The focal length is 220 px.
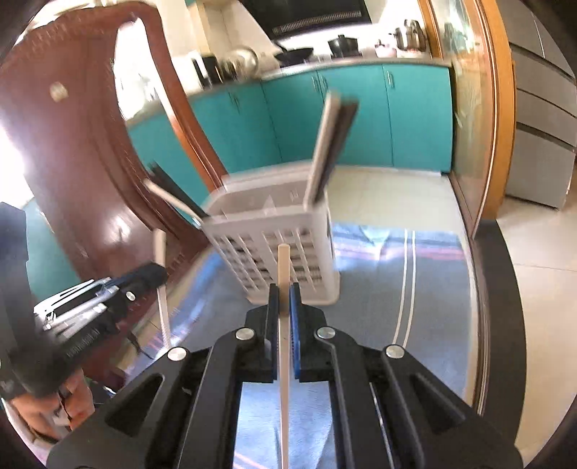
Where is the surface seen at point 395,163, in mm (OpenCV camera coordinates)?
(748, -477, 1323)

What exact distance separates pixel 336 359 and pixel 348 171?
62.28 inches

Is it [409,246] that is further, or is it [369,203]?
[369,203]

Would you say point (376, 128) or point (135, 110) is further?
point (376, 128)

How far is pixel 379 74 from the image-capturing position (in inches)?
38.36

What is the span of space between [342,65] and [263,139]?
29.28 inches

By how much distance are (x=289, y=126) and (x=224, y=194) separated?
1390mm

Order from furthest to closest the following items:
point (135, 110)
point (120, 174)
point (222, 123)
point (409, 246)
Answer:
point (222, 123) → point (135, 110) → point (409, 246) → point (120, 174)

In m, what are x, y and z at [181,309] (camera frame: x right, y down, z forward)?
(-0.171, 0.124, 0.326)

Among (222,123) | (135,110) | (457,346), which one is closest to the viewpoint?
(457,346)

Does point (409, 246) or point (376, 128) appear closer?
point (409, 246)

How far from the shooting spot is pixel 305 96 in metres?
1.269

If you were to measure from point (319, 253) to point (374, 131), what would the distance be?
133.5cm

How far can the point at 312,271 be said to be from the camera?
0.249 metres

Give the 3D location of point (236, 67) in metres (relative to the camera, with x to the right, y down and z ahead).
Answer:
(-0.361, -1.228, 1.272)

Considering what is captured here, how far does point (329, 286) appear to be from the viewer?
265mm

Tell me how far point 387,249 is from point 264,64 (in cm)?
184.5

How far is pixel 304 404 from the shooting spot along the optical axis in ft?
0.607

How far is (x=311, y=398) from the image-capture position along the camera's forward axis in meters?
0.189

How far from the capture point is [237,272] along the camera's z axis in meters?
0.279

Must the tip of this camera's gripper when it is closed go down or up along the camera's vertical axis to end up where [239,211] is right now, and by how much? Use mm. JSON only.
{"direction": "up", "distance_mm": 66}

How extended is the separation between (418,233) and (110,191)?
47.2 cm

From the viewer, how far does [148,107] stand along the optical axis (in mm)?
713

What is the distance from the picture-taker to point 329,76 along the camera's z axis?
111.3cm

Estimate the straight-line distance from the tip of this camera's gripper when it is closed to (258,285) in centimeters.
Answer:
16.8

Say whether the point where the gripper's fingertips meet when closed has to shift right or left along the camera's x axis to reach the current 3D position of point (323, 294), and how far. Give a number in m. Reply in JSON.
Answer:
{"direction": "right", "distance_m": 0.048}

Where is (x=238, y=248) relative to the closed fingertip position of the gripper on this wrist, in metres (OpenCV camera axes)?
(-0.054, -0.021, 0.118)
